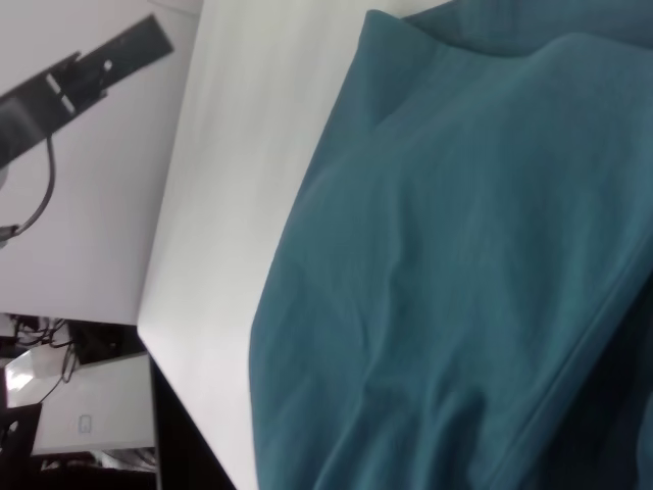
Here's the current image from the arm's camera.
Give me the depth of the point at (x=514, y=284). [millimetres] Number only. 252
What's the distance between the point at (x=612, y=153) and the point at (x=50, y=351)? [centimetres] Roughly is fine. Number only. 169
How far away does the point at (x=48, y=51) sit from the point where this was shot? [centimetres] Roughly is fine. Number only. 73
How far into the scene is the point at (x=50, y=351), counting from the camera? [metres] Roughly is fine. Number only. 1.66
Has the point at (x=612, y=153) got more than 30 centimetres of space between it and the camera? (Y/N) N
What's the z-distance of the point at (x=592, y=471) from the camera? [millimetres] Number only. 210
